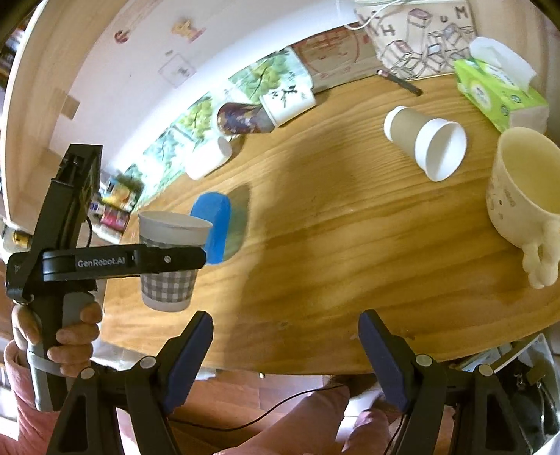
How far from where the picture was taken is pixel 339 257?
0.810ft

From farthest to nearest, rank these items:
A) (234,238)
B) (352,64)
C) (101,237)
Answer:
(101,237) → (352,64) → (234,238)

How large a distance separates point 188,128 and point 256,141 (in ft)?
0.855

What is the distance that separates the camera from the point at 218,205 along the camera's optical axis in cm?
33.9

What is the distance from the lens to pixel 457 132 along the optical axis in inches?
6.97

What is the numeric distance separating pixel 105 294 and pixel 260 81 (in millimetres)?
791

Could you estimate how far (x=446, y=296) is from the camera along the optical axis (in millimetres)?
168

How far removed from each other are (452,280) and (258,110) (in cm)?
39.2

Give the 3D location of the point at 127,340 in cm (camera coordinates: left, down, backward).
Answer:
(37.0, 25.7, -42.2)

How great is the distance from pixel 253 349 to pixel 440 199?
0.277 metres

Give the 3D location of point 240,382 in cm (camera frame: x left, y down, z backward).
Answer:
(20.9, 78.1, -98.1)

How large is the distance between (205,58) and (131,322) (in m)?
0.625

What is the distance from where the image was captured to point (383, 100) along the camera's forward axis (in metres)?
0.315

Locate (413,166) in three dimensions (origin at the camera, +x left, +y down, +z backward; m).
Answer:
(-0.159, -0.077, -0.243)

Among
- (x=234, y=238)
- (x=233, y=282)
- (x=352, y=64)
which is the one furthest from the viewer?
(x=352, y=64)

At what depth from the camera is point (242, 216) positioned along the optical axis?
0.361 m

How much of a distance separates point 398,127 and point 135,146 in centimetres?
70.0

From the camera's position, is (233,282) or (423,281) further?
(233,282)

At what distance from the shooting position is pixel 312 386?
2.667 ft

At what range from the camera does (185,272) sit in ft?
0.560

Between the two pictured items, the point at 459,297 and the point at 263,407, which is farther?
the point at 263,407

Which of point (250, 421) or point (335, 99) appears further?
point (250, 421)

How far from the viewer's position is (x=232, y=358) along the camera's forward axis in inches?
10.22
